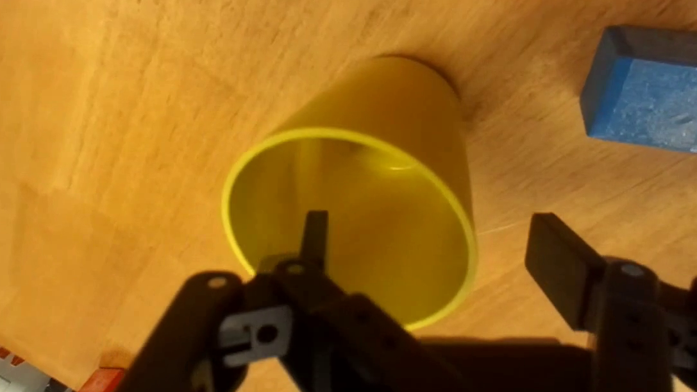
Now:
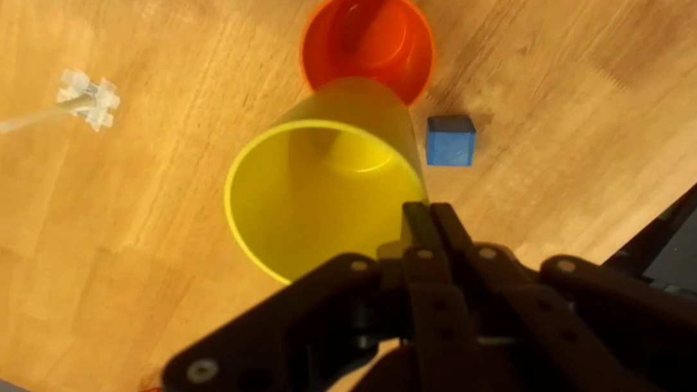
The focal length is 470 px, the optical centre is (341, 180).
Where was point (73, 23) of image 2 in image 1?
out of view
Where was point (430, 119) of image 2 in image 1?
[613, 28]
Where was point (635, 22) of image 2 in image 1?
out of view
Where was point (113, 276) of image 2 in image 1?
[47, 226]
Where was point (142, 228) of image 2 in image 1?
[74, 166]
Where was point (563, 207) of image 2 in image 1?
out of view
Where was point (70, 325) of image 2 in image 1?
[8, 275]
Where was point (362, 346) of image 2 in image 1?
on the gripper
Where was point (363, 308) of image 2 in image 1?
on the gripper
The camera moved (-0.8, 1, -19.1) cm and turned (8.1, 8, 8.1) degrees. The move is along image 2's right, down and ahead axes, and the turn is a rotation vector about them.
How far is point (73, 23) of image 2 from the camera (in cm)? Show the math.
Same point in image 1: out of view, so can't triangulate
Depth by eye ≈ 36.1 cm
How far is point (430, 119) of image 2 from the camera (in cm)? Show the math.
Same point in image 1: (613, 28)
Lens distortion: small
Without the rotation = (613, 28) rotated by (-8.1, -8, -8.1) degrees = (507, 77)
Shift in x = 507 − 430 = 77 px
Pixels from centre = 507 − 341 = 166 px
Depth = (focal length × move right − pixels from centre × move ahead) ÷ shift = (470 × (-0.8) − 166 × (-19.1)) ÷ 77 = (-376 − (-3170.6)) ÷ 77 = 2794.6 ÷ 77 = 36.3 cm
